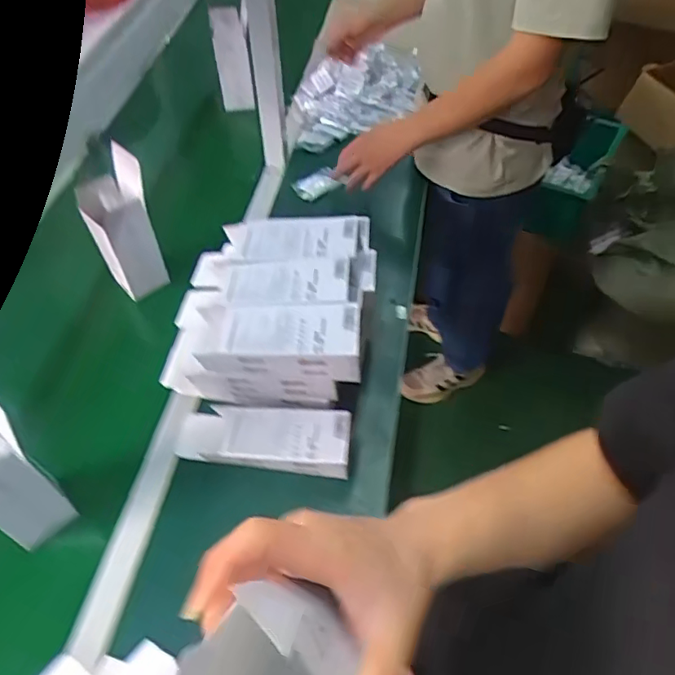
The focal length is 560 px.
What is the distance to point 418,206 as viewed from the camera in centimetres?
129.7

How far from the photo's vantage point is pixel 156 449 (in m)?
0.850

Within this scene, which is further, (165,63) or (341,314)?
(165,63)

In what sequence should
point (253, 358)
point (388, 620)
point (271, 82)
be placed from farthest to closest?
point (271, 82) → point (253, 358) → point (388, 620)

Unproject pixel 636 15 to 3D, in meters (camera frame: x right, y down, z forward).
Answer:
(1.125, -1.211, 2.114)

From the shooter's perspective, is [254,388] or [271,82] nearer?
[254,388]

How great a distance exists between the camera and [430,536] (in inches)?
13.52

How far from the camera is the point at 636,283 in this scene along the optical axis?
1.444 metres

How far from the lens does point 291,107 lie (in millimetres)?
1188

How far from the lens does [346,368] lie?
653mm

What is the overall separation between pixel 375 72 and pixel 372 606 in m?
1.184

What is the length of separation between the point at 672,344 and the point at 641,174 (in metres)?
0.457

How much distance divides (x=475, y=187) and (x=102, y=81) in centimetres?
70.9

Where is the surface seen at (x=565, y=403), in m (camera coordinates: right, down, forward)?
(0.676, 0.197, 1.664)

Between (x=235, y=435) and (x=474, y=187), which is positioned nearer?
(x=235, y=435)

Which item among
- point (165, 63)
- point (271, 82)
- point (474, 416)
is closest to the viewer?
point (271, 82)

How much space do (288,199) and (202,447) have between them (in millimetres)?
523

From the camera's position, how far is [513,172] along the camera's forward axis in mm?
1001

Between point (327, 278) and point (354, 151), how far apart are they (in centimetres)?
45.2

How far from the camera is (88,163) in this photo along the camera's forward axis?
1095mm

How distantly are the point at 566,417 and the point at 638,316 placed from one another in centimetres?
38.3

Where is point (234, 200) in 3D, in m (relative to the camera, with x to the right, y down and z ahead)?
(-0.291, -0.388, 1.584)

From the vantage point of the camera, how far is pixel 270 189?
1105 mm
